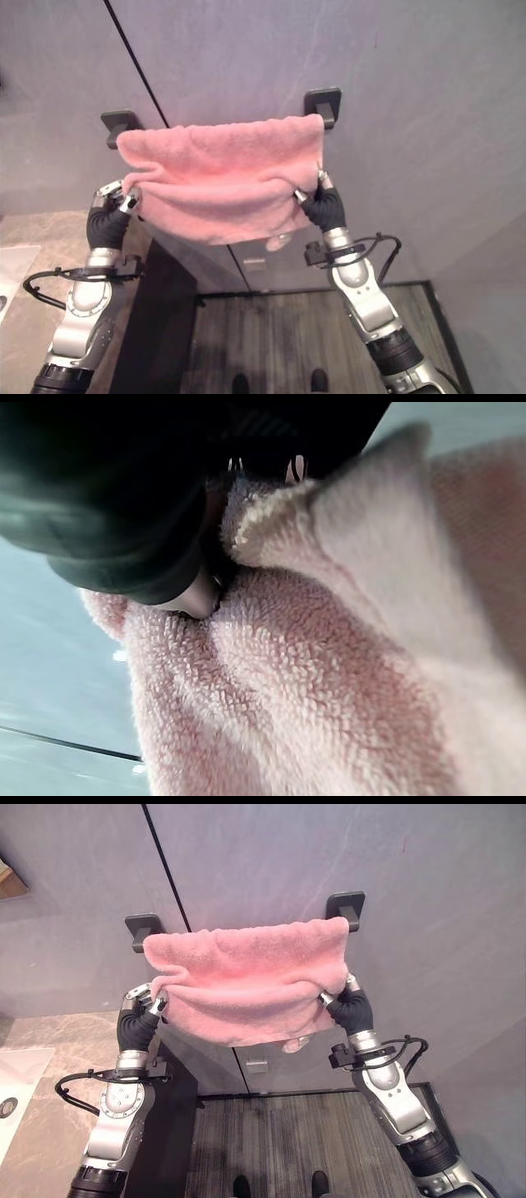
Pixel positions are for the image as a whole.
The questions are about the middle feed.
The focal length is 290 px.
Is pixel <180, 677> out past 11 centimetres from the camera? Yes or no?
No.

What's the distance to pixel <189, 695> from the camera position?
Roughly 8.7 centimetres.

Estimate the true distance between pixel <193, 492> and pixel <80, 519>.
Roughly 3.1 centimetres.

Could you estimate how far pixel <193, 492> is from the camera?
Roughly 8.2 centimetres.

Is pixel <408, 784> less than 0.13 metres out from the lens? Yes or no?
Yes.

